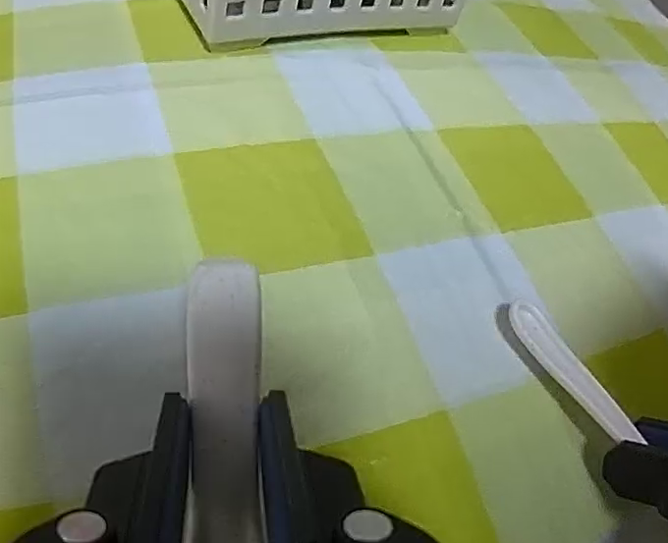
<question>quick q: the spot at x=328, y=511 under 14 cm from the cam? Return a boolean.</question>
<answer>true</answer>
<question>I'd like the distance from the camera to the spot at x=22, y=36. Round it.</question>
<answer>23 cm</answer>
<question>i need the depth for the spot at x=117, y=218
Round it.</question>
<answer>19 cm</answer>
